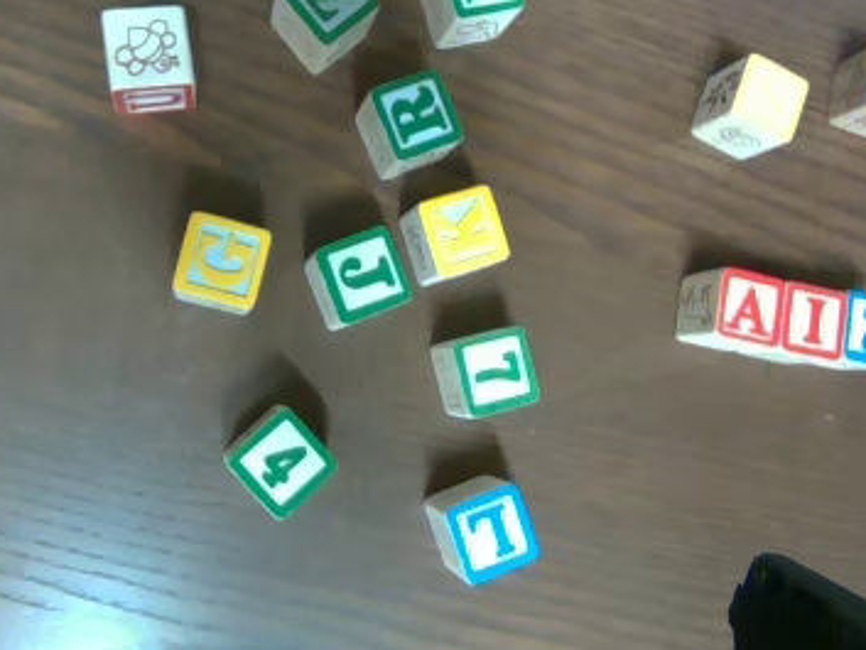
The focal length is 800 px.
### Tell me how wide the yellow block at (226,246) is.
About 2.9 centimeters.

